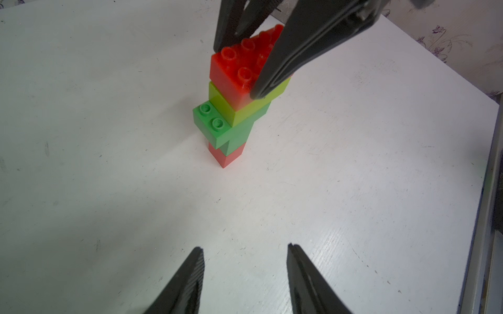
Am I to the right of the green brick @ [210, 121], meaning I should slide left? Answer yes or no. yes
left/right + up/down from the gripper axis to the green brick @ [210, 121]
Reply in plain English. The alignment correction needed for the green brick @ [210, 121] in the gripper's own frame is 0.031 m left and 0.046 m up.
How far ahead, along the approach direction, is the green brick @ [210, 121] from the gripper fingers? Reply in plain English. To be level with the green brick @ [210, 121], the gripper must still advance 0.076 m.
